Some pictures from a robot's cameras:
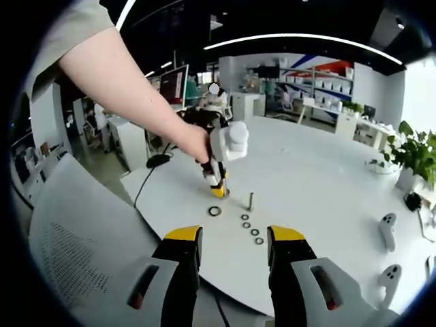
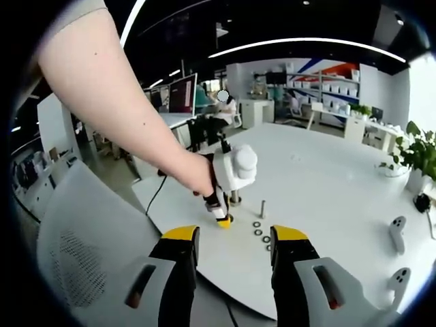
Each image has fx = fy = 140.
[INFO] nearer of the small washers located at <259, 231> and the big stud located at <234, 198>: small washers
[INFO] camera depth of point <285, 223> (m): 0.32
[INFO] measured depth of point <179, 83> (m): 0.77
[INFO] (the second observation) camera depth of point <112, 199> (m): 0.28
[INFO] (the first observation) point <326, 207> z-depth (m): 0.33
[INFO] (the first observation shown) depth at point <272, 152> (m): 0.63
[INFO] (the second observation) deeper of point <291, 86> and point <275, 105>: point <291, 86>
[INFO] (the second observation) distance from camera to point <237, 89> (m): 5.44
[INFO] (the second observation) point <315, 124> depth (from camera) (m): 4.24
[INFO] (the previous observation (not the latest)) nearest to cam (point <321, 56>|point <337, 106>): point <337, 106>
